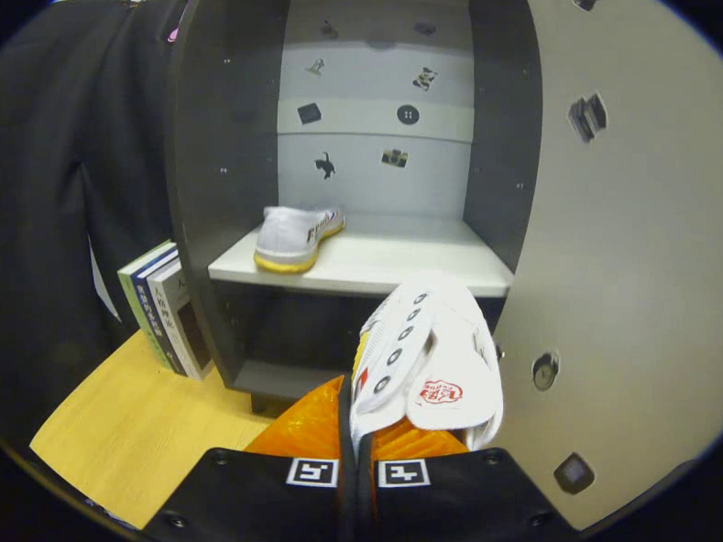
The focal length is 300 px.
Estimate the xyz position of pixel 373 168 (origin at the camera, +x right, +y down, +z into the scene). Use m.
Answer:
(0.021, -0.205, 0.493)

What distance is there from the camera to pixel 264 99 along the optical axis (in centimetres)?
37.8

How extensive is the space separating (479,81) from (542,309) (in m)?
0.42

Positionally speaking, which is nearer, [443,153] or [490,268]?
[490,268]

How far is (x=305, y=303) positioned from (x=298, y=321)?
5.8 centimetres

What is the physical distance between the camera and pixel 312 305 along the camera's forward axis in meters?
0.53

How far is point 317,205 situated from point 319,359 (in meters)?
0.31

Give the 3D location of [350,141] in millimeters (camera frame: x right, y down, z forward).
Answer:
(-19, -255, 472)

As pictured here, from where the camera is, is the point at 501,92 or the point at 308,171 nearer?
the point at 501,92

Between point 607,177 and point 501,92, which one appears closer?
point 607,177

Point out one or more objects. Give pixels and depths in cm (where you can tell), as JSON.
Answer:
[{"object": "light wooden bench", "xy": [135, 432]}, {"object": "white shoe", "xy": [430, 359]}, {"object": "cabinet", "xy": [225, 102], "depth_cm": 27.6}]

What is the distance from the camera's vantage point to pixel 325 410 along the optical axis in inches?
4.38

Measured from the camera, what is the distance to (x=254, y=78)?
1.065 feet

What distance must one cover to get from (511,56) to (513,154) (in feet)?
0.52

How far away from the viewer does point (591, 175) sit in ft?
0.51

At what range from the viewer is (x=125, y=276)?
36.7 centimetres

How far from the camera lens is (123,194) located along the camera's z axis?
1.873ft

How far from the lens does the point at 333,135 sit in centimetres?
46.8
